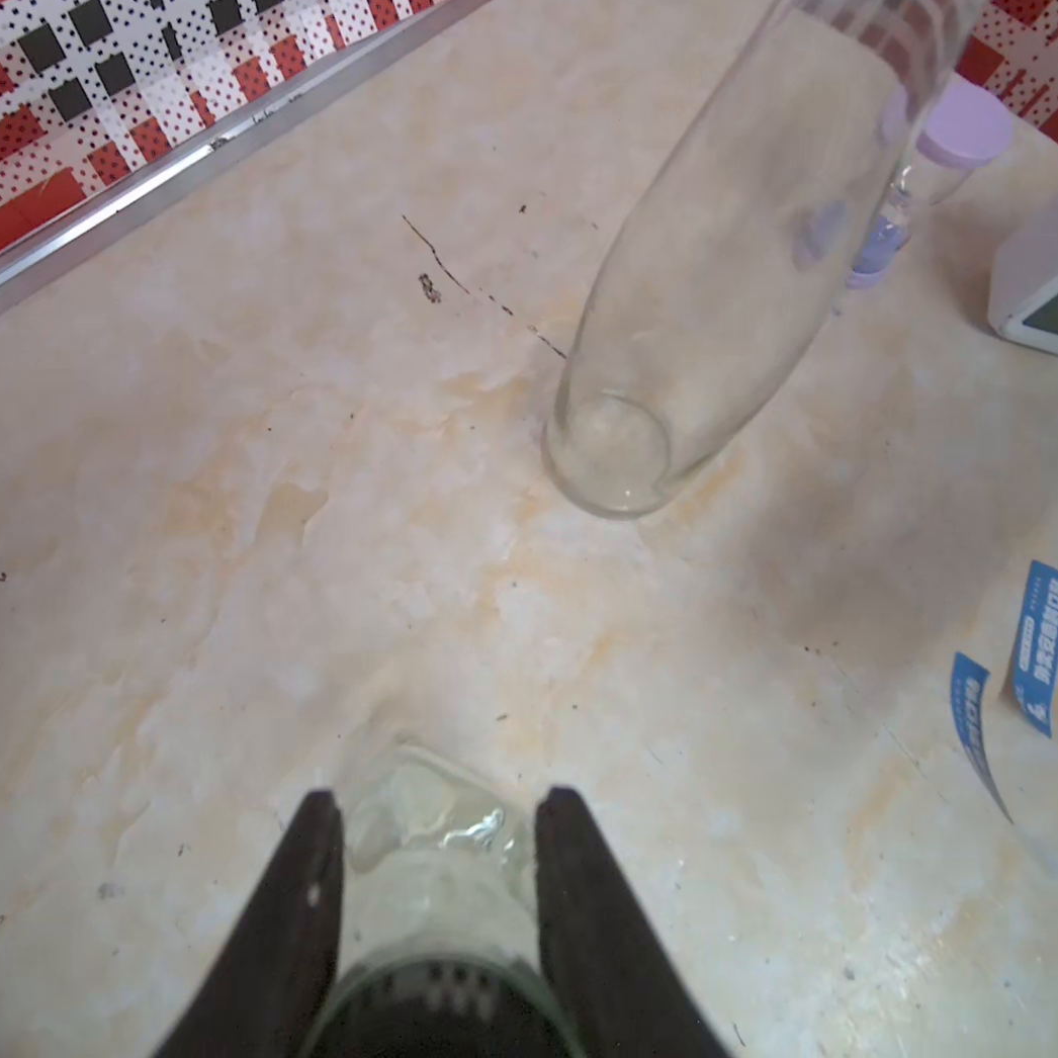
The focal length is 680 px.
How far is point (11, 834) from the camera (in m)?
0.297
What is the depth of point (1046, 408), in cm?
37.1
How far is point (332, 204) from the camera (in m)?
0.419
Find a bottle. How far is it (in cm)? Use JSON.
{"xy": [820, 162], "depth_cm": 16.2}
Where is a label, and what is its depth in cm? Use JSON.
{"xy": [1049, 588], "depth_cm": 33.6}
